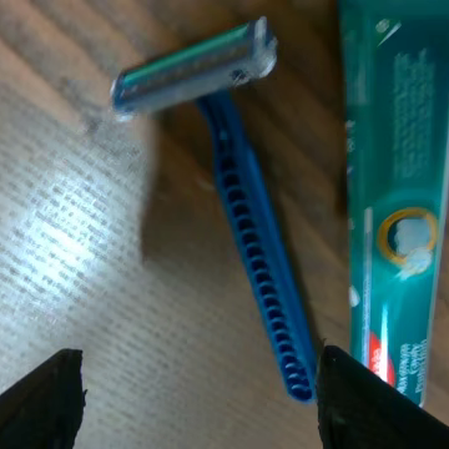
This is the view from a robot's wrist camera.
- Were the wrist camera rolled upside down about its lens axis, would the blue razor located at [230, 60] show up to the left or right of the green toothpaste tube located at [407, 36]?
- right
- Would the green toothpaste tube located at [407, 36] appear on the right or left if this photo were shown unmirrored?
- right
